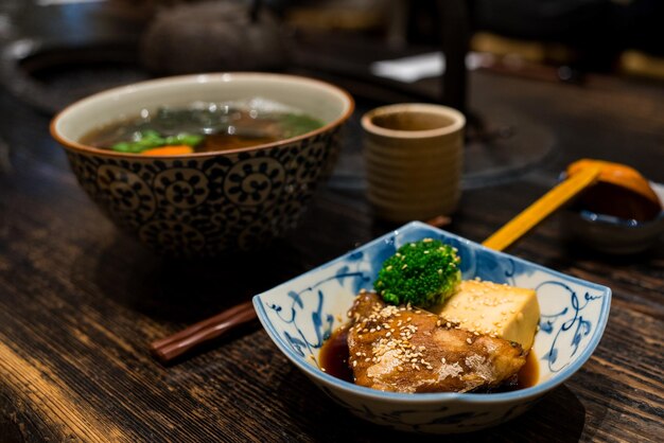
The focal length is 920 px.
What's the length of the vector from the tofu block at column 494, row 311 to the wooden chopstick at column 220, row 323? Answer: 12.5 cm
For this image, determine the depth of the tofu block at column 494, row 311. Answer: Roughly 38.4 cm from the viewpoint.
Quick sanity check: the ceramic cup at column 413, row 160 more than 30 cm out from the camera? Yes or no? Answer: yes
